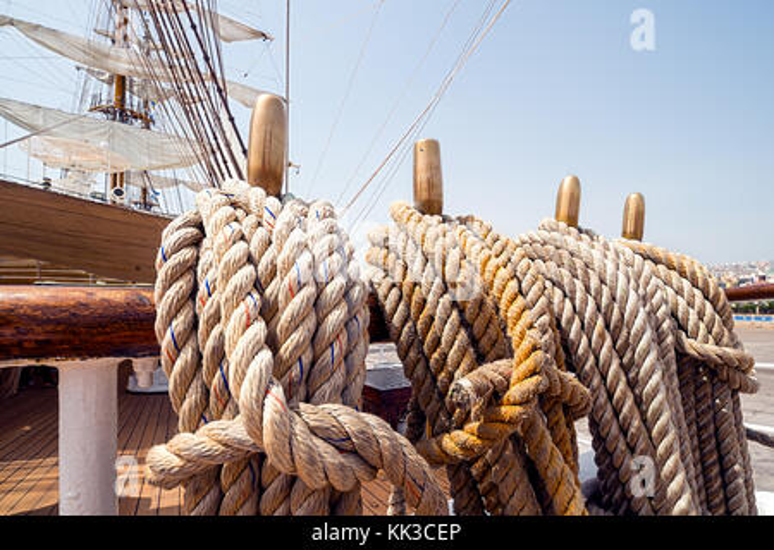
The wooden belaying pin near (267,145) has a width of 1.8 inches.
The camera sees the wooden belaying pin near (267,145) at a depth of 25.4 inches.
